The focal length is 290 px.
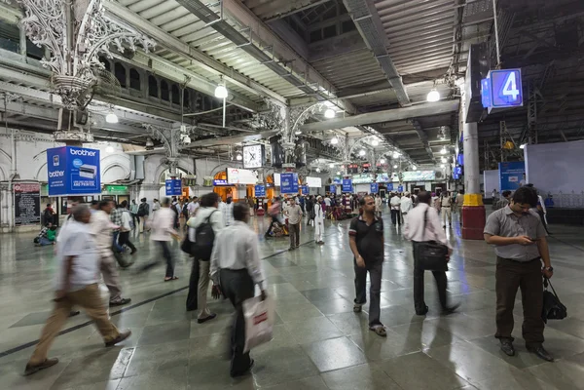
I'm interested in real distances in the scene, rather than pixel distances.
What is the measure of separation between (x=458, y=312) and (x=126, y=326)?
416cm

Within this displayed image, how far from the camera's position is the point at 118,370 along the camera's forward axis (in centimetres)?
270

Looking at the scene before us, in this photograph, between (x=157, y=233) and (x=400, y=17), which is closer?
(x=157, y=233)

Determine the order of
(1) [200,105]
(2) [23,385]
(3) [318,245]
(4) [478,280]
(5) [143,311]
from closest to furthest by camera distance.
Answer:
1. (2) [23,385]
2. (5) [143,311]
3. (4) [478,280]
4. (3) [318,245]
5. (1) [200,105]

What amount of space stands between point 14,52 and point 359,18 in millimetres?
9459

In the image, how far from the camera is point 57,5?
4770 mm

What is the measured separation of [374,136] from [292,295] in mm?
16878

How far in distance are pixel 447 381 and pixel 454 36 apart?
739 centimetres

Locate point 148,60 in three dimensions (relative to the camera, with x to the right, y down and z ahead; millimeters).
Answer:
(-3963, -3694, 8094)

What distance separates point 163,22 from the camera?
639 centimetres

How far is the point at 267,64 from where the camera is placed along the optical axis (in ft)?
23.5

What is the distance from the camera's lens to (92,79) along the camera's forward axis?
5113 millimetres

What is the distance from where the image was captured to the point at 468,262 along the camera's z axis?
6086mm

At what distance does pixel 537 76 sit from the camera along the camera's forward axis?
10.1 meters

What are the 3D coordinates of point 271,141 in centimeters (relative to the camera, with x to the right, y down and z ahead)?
(-95, -240, 1327)

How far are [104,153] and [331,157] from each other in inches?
656

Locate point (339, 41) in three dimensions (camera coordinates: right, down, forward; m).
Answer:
(1.28, -4.17, 7.97)

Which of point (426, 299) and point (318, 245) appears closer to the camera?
point (426, 299)

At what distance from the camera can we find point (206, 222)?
3.49 meters

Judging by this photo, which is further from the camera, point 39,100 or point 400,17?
point 39,100

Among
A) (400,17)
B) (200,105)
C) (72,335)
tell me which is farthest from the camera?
(200,105)

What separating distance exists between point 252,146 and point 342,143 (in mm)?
7459

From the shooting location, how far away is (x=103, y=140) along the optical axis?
16.8 meters
